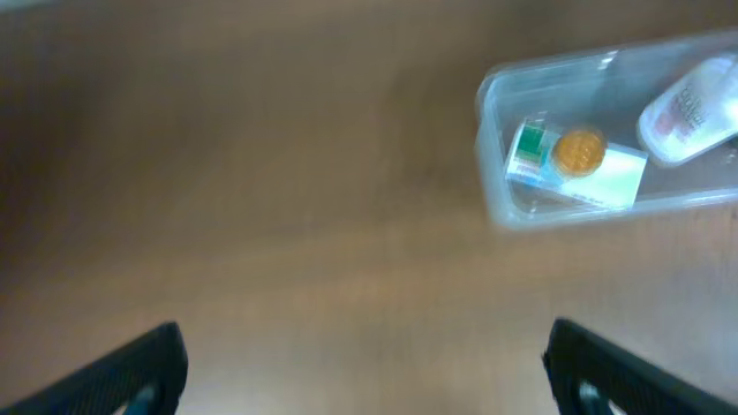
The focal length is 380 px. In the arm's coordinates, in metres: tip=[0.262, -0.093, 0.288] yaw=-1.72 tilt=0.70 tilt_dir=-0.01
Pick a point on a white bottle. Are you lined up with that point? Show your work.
White bottle: at (687, 121)
Spot straight below the gripper: (401, 310)
Gap right in the picture ≈ 0.253 m
Gap up in the picture ≈ 0.163 m
Picture right, in the arm's axes = (cos(yaw), sin(yaw)) = (cos(-1.72), sin(-1.72)) = (-0.149, -0.989)
Picture up, in the arm's axes = (-sin(yaw), cos(yaw)) = (0.989, -0.149)
Move = gap right × picture right + gap up × picture up = 0.253 × (-0.149, -0.989) + 0.163 × (0.989, -0.149) = (0.124, -0.275) m
New position = tip + move = (0.262, -0.093) + (0.124, -0.275) = (0.386, -0.368) m
Length of the move = √(0.124² + (-0.275)²) = 0.302 m
Lined up (within 0.02 m)? 0.302 ≥ 0.02, so no
